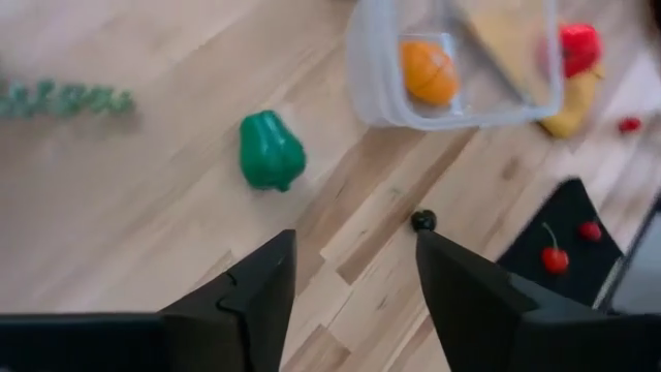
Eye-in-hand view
open gripper how much for the green toy pepper? Answer in cm. -> 4.4 cm
